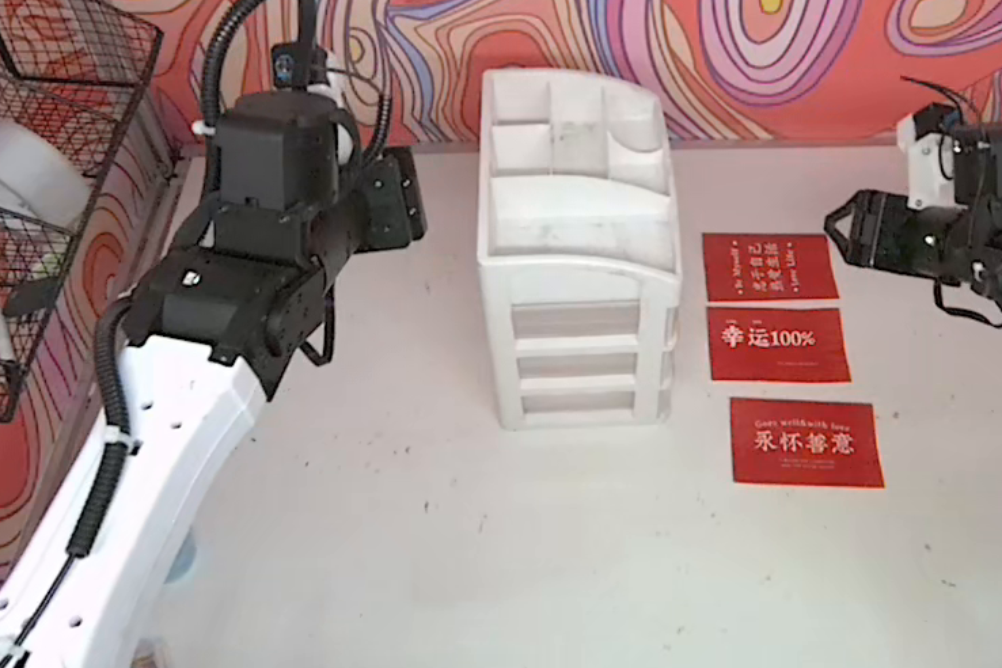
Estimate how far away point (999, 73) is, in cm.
120.2
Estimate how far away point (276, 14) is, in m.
1.116
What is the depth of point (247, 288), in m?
0.516
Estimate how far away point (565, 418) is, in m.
0.976
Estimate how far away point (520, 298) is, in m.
0.830
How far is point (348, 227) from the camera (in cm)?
63.4
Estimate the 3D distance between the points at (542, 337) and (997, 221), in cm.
38.4
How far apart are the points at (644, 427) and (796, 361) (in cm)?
17.7
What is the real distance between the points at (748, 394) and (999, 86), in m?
0.522
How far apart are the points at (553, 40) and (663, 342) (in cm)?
44.0
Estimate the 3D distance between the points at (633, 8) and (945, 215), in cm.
47.2
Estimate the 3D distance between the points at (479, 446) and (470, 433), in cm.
1.5
